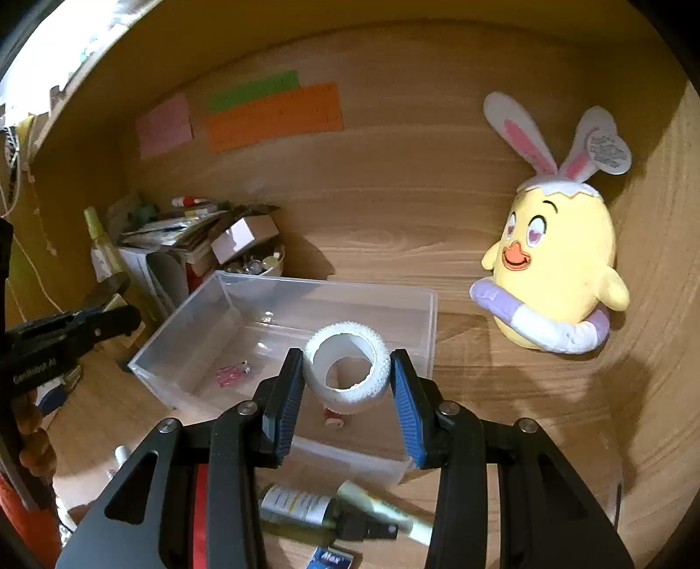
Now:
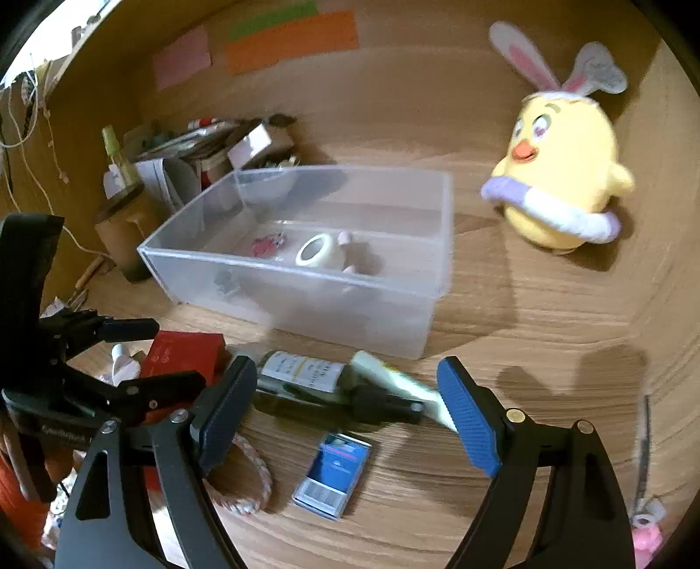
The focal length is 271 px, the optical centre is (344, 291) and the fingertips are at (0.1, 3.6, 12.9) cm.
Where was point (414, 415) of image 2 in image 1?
[391, 534]
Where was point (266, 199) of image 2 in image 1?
[252, 299]
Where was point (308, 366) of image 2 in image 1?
[301, 501]
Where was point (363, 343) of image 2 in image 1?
[348, 471]
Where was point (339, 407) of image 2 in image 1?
[327, 530]
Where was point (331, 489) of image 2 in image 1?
out of view
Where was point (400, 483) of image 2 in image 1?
out of view
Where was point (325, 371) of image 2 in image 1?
[315, 505]
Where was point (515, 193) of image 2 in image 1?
[504, 309]
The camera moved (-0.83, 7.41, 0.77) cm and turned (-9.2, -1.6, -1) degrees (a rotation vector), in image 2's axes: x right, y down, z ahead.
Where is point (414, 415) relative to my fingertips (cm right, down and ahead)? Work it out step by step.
Match in image 1: (391, 534)
Lens distortion: too large to triangulate
Depth by eye ~ 13.0 cm
Right of the camera ~ 3.7 cm
Down from the camera ~ 6.6 cm
Offset = (right, down, depth) - fingertips = (3.7, 6.6, 13.0) - (0.1, 3.6, 12.9) = (3.6, 3.0, 0.1) cm
Would closing now pinch that exact spot? no
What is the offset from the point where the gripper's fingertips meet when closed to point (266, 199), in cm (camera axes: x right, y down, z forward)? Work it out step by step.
Match in image 1: (252, 299)
Lens distortion: too large to triangulate
Depth by eye ~ 31.4 cm
Right of the camera ~ -9.7 cm
Down from the camera ~ -11.4 cm
Offset = (right, down, depth) - fingertips = (-9.7, -11.4, 31.4) - (0.1, 3.6, 12.9) = (-9.8, -15.0, 18.5) cm
Would closing now pinch that exact spot? no
